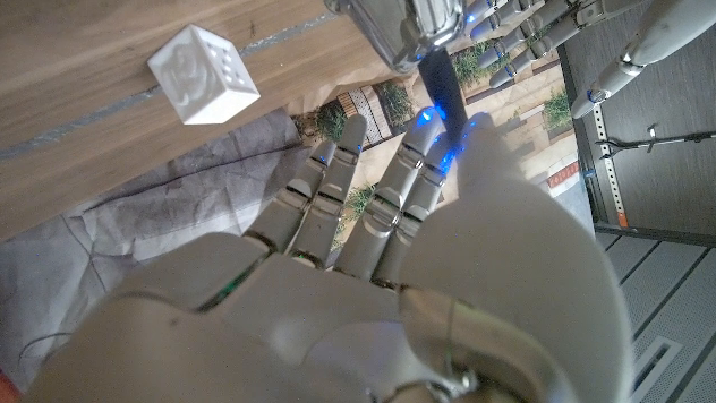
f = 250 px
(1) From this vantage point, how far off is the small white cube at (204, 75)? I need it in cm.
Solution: Approximately 21 centimetres.
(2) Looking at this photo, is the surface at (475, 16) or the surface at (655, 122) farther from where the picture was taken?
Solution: The surface at (655, 122).
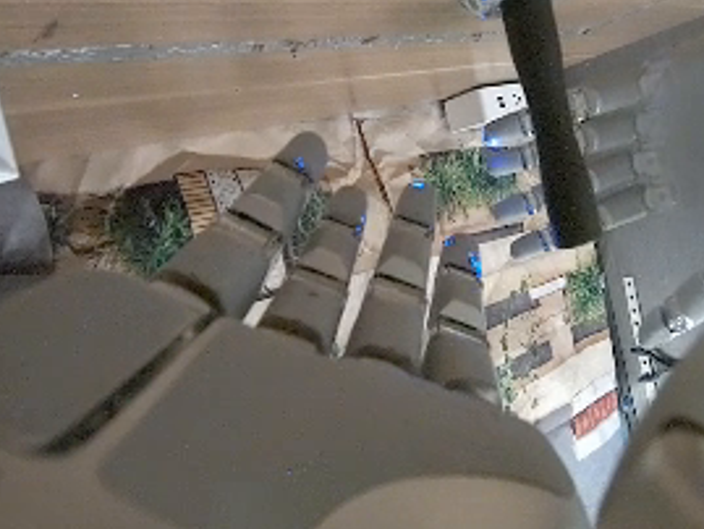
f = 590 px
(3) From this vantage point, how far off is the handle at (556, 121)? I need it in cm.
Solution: Approximately 15 centimetres.
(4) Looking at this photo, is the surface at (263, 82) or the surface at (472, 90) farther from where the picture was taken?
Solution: The surface at (472, 90).
